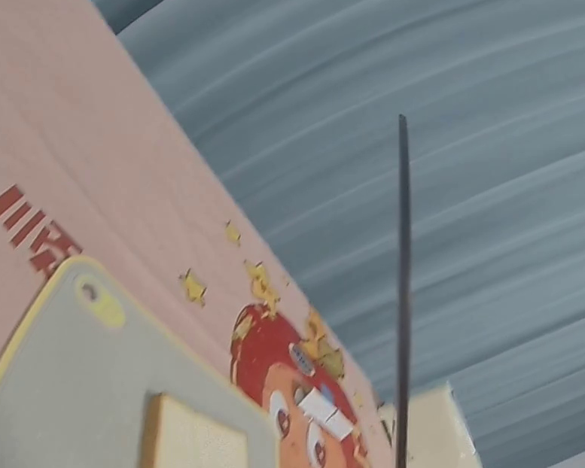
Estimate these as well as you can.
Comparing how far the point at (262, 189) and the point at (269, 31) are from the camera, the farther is the point at (262, 189).
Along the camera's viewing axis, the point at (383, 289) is 131.6 centimeters out.
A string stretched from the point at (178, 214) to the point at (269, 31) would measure 65.4 centimeters.
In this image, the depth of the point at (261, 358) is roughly 44.2 centimeters.
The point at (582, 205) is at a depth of 113.7 centimeters.
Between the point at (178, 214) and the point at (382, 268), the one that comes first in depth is the point at (178, 214).
